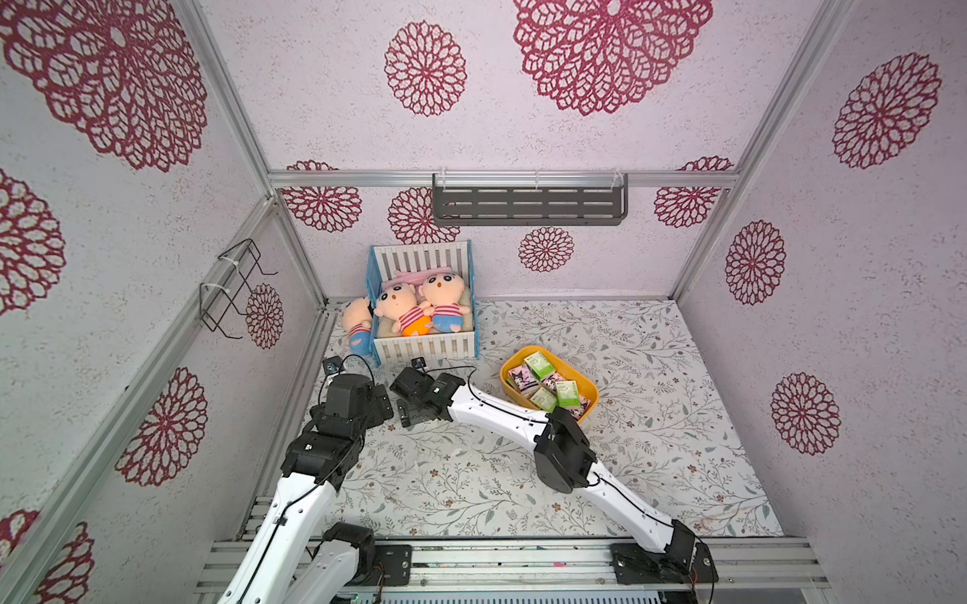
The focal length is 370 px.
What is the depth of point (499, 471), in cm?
88.2
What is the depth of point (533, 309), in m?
1.220
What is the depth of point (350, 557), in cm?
62.2
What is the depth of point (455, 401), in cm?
67.9
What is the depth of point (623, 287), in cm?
127.3
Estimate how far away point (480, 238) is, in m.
1.120
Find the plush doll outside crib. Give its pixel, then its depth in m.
(356, 318), 1.083 m
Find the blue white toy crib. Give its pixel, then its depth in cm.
(386, 258), 111.3 cm
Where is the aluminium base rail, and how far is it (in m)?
(440, 565), 0.770 m
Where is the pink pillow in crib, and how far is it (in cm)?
(415, 279), 115.3 cm
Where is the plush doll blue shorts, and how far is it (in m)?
(442, 294), 1.050 m
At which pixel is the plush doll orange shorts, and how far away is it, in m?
(412, 316), 1.047 m
